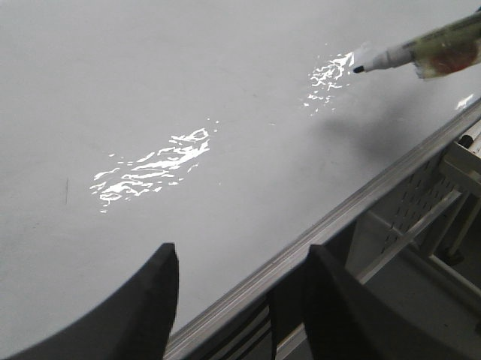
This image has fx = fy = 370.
> In the gripper's frame of reference, is the marker seen at <448, 49> up or down from the jaws' axis, and how much? A rough figure will do.
0.06 m up
> How far does the hand have to reach forward to get level with the marker seen at <448, 49>? A rough figure will do.
Approx. 0.15 m
> Sideways move to line up with the marker seen at <448, 49>, please. A rough figure will do.
0.13 m to the right
